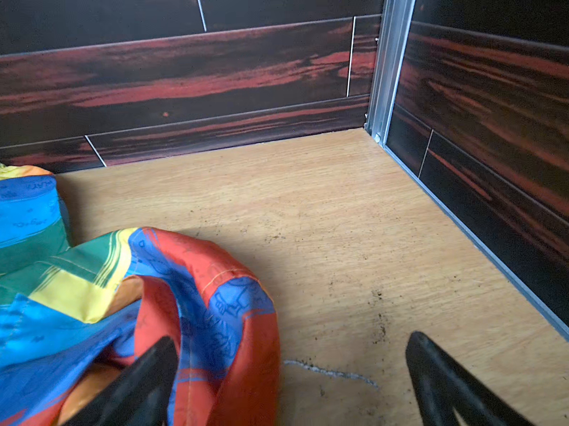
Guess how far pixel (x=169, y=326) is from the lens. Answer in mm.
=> Roughly 141 millimeters.
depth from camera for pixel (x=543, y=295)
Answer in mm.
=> Somewhere near 230 millimeters.
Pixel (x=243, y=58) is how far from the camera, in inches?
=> It's about 14.4 inches away.
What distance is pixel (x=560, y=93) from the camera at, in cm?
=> That's 19.2 centimeters.
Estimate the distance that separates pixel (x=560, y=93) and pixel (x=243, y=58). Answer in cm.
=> approx 36.2 centimeters
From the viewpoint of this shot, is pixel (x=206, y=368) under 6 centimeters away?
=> Nope.
